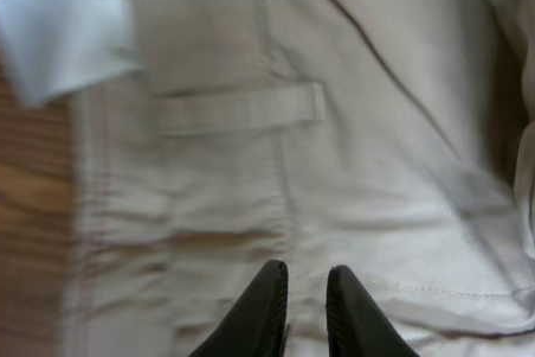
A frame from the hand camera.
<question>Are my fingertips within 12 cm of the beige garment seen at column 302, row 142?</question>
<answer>Yes</answer>
